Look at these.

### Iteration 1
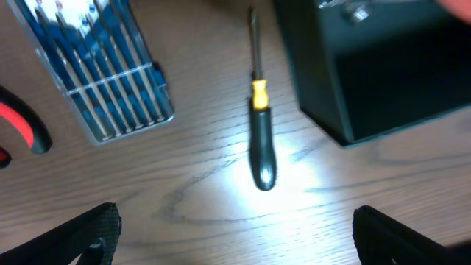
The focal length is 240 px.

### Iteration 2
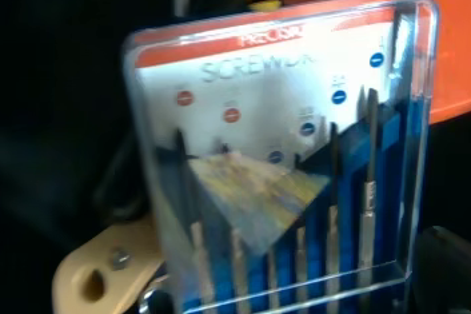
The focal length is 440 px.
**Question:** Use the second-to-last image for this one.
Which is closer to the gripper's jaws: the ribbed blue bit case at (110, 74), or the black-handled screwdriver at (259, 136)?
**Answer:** The black-handled screwdriver is nearest.

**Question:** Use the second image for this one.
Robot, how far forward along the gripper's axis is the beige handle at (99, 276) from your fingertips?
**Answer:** 2.6 cm along the approach axis.

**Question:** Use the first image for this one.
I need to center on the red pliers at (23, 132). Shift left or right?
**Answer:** From what I can see, left.

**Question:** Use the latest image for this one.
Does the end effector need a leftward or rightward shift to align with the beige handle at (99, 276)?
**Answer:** The beige handle at (99, 276)? left.

